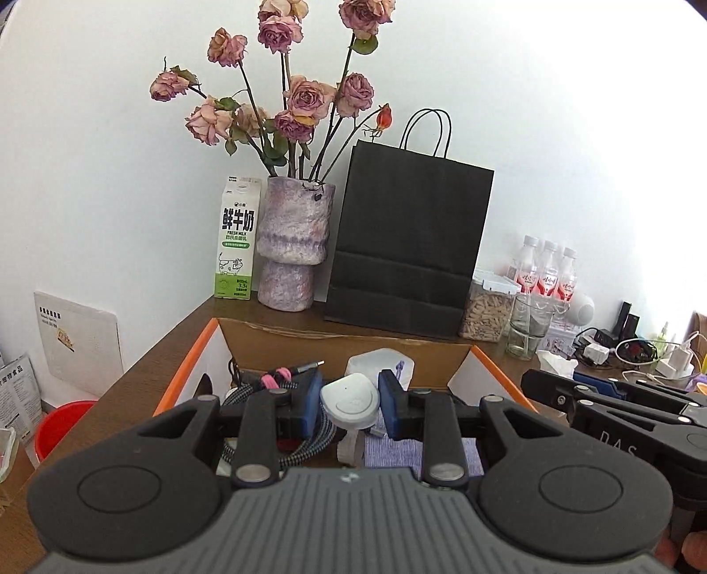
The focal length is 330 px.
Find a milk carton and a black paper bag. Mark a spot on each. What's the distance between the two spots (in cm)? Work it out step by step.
Milk carton: at (239, 204), depth ~ 57.0 cm
Black paper bag: at (413, 212), depth ~ 56.4 cm
Offset across the image ~ 31.8 cm
Depth offset = 57.0 - 56.4 = 0.6 cm
Total distance = sqrt(offset across the image**2 + depth offset**2) = sqrt(31.8**2 + 0.6**2) = 31.8 cm
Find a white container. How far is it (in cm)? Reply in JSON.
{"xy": [489, 303], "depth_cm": 60.7}
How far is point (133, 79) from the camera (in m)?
0.56
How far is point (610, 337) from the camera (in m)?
0.68
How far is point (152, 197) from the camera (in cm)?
65.5
